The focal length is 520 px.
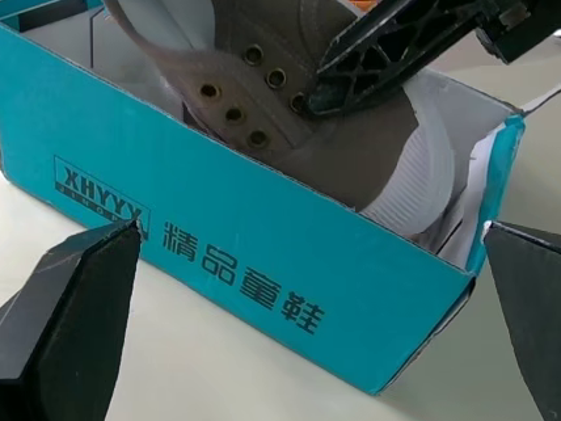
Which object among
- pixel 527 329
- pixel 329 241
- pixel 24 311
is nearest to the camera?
pixel 24 311

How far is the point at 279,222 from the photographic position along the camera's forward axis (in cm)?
18.9

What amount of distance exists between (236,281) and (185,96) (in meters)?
0.078

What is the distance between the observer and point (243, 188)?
18.8cm

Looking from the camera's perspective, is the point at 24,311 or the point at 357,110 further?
the point at 357,110

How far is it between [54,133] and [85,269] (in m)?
0.161

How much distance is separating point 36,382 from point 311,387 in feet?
0.570

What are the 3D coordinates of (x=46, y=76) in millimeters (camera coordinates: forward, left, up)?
(200, 92, 52)

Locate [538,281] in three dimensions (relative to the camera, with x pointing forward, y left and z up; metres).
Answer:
(0.086, -0.043, -0.012)

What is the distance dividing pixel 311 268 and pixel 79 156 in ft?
0.358

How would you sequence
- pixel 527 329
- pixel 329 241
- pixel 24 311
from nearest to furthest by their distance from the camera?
pixel 24 311
pixel 527 329
pixel 329 241

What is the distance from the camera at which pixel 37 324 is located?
0.212 feet

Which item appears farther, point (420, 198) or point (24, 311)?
point (420, 198)

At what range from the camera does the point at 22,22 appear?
0.705 ft

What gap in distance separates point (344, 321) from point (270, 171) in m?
0.067

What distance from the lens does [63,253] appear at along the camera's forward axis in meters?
0.080

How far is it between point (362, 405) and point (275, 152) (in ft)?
0.367

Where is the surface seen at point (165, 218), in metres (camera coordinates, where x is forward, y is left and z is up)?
(0.214, 0.048, -0.003)

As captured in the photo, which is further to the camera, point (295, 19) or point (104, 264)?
point (295, 19)

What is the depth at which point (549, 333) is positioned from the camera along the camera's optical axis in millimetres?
82

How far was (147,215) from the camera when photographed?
21.8 centimetres

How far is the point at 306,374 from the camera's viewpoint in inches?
8.76

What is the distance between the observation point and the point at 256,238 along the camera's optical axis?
19.8 cm
